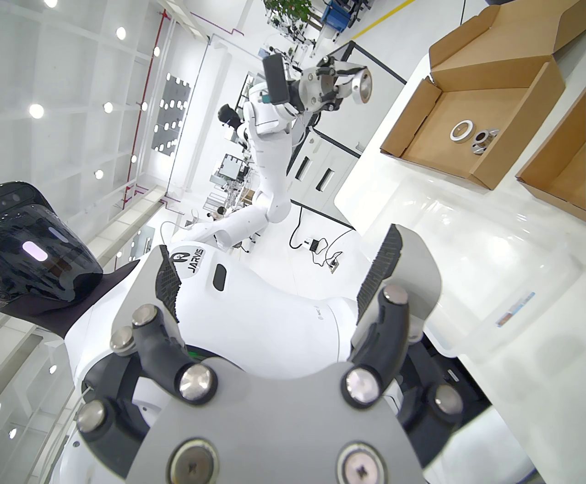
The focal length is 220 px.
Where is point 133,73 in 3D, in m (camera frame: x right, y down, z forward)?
(-3.368, -3.794, 4.883)

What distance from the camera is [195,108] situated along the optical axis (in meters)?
5.43

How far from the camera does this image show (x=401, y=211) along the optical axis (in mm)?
564

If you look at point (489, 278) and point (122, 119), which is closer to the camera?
point (489, 278)

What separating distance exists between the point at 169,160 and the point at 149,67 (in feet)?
7.36

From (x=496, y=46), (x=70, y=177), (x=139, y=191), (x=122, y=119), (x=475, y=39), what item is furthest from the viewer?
(x=139, y=191)

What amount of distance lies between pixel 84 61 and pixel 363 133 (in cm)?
539.4

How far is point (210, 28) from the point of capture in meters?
4.77

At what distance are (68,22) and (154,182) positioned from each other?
376.4 centimetres

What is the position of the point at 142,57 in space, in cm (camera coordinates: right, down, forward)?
(-317.5, -418.2, 486.7)

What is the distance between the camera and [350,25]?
11.799 ft

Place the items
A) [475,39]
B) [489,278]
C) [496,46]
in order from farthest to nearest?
[475,39], [496,46], [489,278]

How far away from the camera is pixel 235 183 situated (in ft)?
16.07

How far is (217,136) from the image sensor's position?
568.4 centimetres

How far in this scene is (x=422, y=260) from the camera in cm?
8.4

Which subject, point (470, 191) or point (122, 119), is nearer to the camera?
point (470, 191)

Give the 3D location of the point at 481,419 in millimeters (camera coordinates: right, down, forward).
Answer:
(313, 280, 298)

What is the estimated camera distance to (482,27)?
48.6 centimetres

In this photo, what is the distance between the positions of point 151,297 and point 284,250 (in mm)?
3277

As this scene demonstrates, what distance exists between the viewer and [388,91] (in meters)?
0.94

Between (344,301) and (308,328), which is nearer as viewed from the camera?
(308,328)

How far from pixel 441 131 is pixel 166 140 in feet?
22.05

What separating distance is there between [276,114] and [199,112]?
6.09m
